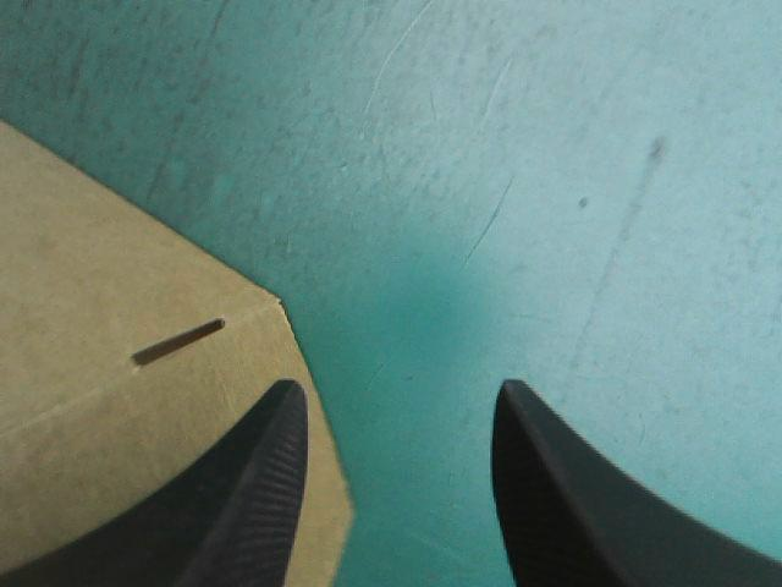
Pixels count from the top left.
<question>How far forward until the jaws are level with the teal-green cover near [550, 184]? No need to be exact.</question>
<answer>About 15 cm</answer>
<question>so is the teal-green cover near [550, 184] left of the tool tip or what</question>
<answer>No</answer>
